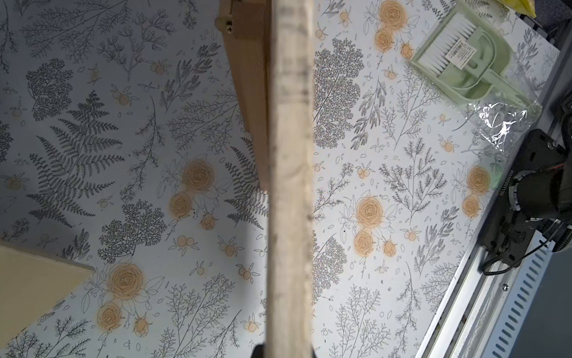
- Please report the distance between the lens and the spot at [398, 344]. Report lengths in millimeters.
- 409 millimeters.
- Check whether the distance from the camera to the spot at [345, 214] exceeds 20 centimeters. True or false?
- True.
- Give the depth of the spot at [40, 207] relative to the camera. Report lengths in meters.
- 0.348 meters.
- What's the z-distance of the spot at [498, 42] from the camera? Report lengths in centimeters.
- 46.2 centimeters.
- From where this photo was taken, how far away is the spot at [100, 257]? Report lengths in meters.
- 0.354 meters.
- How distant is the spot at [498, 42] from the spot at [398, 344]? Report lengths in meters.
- 0.440 meters.
